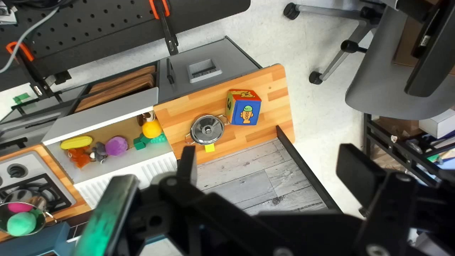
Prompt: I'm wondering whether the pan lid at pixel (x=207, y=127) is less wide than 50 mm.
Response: no

